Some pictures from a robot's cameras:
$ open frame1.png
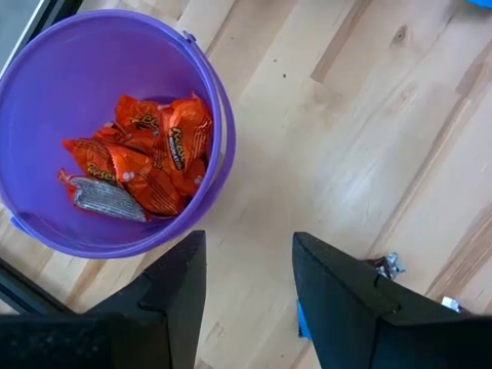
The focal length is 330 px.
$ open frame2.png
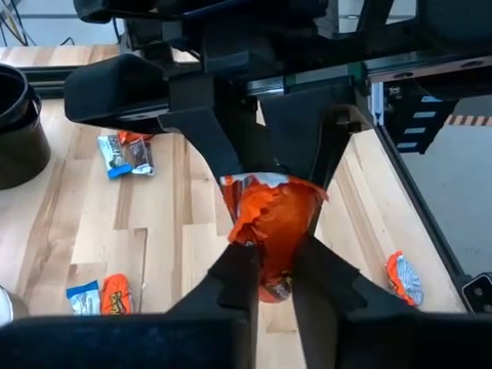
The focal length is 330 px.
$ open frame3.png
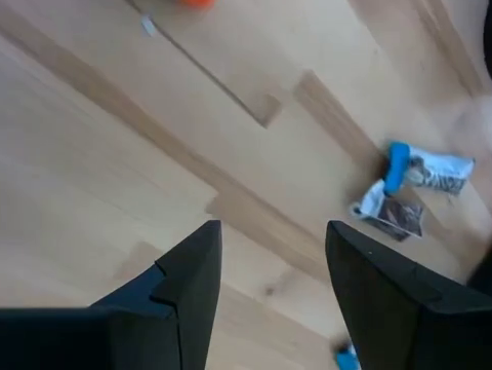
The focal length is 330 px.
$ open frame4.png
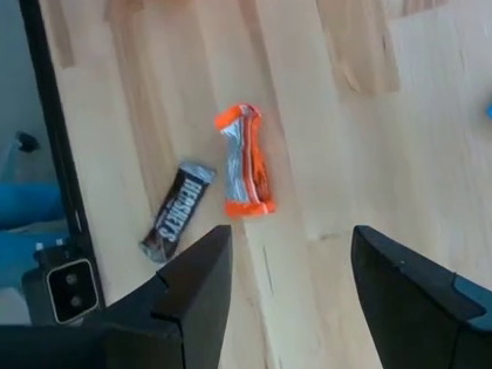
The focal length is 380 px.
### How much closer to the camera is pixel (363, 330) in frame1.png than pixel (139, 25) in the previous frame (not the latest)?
8.3 centimetres

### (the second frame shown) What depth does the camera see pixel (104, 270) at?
About 38.2 centimetres

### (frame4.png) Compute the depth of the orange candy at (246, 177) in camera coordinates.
About 27.3 centimetres

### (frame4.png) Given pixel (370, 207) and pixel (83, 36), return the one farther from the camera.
Pixel (83, 36)

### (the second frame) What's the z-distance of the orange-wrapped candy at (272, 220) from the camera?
About 10.5 centimetres

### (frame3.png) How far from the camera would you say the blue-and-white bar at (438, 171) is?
About 23.6 centimetres

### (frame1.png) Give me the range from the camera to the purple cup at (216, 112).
About 18.2 centimetres

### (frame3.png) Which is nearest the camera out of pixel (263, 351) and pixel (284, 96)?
Pixel (284, 96)

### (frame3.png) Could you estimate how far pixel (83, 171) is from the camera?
About 15.5 centimetres

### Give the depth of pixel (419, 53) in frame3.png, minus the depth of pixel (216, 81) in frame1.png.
3.1 centimetres

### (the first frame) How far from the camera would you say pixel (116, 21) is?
About 19.3 centimetres

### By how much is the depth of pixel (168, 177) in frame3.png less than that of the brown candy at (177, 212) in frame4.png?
12.8 centimetres

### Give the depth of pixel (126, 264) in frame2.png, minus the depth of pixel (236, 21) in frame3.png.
22.2 centimetres

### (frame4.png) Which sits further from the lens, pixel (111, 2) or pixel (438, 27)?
Pixel (111, 2)

